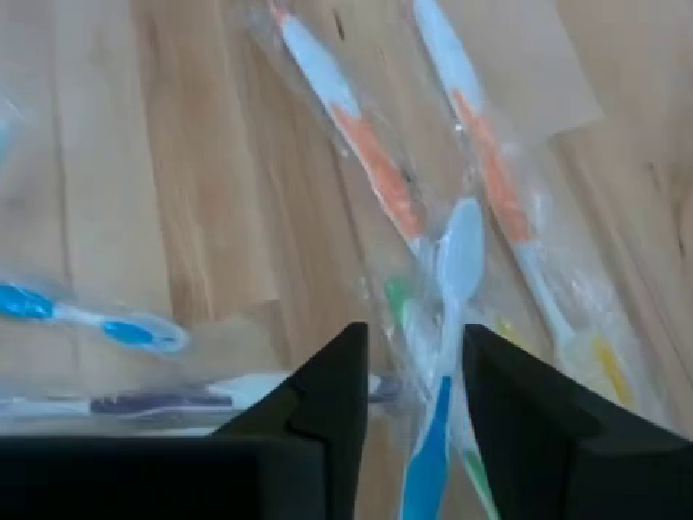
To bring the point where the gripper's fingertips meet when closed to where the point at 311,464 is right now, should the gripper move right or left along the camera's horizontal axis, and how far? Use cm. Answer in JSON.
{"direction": "left", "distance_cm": 2.0}

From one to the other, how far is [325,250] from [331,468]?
116mm

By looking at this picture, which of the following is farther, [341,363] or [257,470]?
[341,363]

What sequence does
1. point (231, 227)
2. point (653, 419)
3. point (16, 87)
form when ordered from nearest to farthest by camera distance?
point (653, 419), point (231, 227), point (16, 87)

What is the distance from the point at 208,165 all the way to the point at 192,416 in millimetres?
99

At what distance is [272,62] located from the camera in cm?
20.1

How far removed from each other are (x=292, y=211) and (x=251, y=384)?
0.066m

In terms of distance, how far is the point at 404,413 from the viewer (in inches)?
5.99

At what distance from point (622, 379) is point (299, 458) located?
128mm

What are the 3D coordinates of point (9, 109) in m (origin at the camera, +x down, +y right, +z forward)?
(-0.073, -0.162, 0.234)

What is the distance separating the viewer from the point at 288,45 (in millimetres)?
199

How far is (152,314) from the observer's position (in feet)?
0.616

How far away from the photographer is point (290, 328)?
0.563 ft

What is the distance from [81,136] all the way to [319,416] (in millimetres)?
208

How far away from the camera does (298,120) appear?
0.191 meters

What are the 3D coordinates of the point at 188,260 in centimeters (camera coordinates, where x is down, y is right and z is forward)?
(0.0, -6.2, 18.9)

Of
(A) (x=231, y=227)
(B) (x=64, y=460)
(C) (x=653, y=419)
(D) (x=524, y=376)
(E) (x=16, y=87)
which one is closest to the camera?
(B) (x=64, y=460)

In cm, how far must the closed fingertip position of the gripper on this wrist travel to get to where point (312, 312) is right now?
6.9

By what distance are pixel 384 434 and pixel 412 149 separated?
10.2 cm

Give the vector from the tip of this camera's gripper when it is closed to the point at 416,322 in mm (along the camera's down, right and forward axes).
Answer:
(2, 8, 51)

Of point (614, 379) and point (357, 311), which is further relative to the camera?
point (357, 311)

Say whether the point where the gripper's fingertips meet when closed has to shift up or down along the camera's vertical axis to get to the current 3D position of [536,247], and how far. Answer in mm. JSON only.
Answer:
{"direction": "up", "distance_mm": 23}

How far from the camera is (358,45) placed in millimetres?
192

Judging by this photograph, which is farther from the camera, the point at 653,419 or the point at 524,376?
the point at 653,419

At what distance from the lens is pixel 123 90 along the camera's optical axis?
0.219 metres

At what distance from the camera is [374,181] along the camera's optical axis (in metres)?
0.176

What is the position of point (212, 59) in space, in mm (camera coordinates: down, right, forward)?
(-88, -58, 209)
